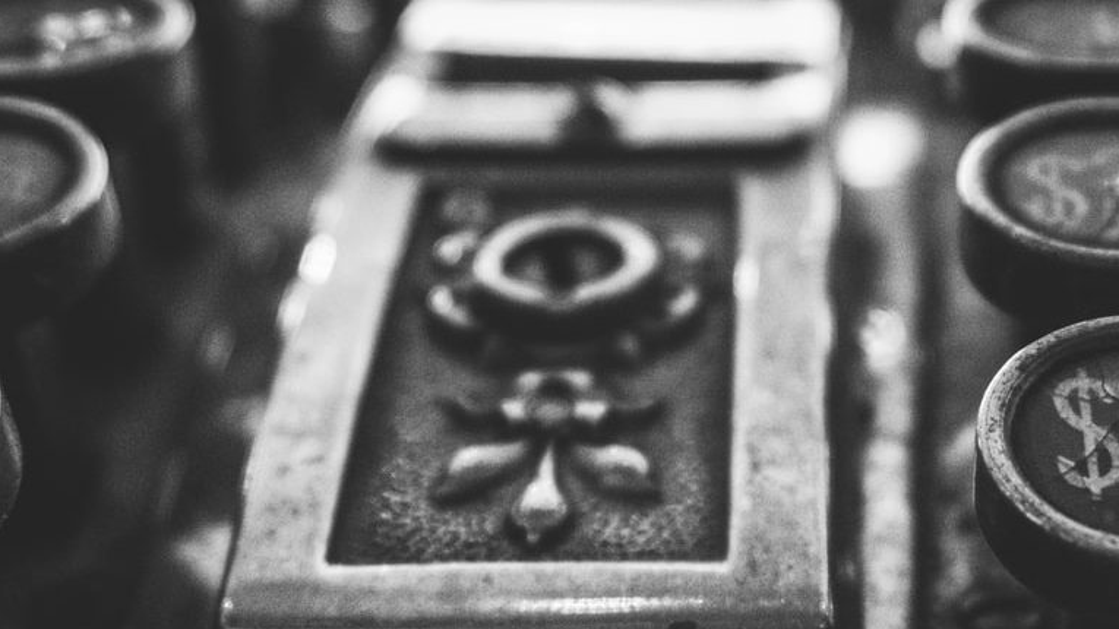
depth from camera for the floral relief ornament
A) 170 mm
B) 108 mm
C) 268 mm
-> A
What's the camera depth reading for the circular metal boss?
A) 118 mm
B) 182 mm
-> B
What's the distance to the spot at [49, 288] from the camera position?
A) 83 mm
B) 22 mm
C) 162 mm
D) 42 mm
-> C
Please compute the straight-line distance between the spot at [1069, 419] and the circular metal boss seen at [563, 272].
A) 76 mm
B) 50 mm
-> B
